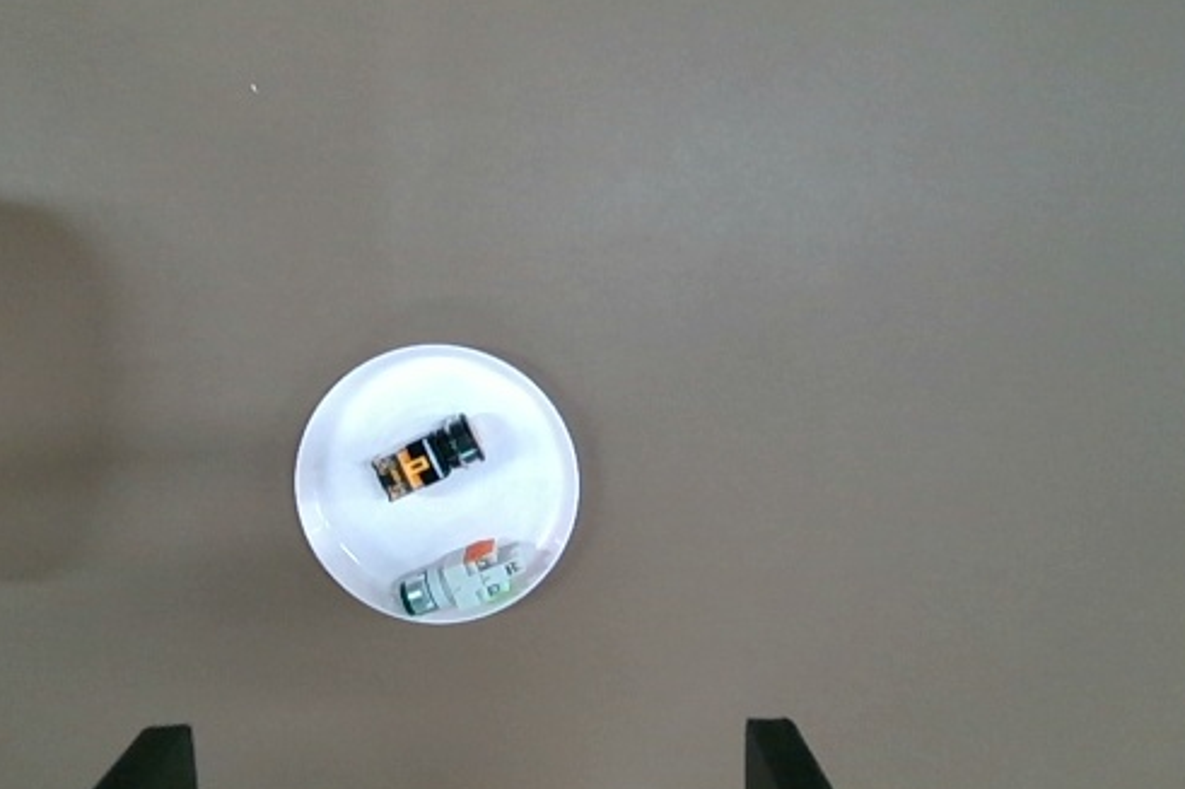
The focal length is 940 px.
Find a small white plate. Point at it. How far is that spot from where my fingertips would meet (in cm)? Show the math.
Where the fingertips would meet: pixel (470, 739), depth ≈ 16.4 cm
Small white plate: pixel (368, 539), depth ≈ 61.8 cm
Forward = object depth - fingertip depth = 61.8 - 16.4 = 45.4 cm
Right of the fingertips ≈ -9.8 cm
Down from the fingertips ≈ 3.3 cm
Distance = √(forward² + right² + down²) = √(45.4² + (-9.8)² + 3.3²) = 46.6 cm
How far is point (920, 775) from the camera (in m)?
0.641
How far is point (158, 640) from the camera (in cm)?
63.9
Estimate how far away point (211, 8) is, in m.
0.591
